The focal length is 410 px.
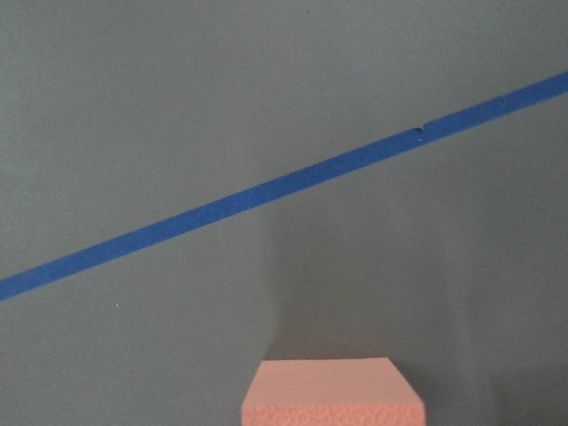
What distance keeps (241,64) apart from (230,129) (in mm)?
35

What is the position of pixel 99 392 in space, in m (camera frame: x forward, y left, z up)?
(0.203, 0.091, -0.088)

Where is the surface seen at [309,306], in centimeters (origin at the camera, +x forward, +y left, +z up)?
(20.3, -1.2, -4.5)

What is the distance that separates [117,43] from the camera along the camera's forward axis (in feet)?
0.721

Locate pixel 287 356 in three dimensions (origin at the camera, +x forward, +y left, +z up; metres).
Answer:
(0.201, -0.002, -0.069)

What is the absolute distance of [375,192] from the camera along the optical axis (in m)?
0.206

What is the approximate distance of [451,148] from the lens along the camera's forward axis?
207mm

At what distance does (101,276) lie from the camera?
0.209 m

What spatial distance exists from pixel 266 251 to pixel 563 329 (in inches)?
5.80

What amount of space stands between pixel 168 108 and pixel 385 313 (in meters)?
0.152

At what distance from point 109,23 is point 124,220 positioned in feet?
0.351

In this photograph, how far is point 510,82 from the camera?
20.8cm

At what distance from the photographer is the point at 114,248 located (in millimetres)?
210

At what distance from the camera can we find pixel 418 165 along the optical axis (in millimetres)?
207

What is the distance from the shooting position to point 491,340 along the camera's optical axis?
0.647ft

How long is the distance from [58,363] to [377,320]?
0.526 feet

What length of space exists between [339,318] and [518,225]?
9.9 centimetres

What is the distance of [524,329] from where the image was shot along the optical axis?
0.197m
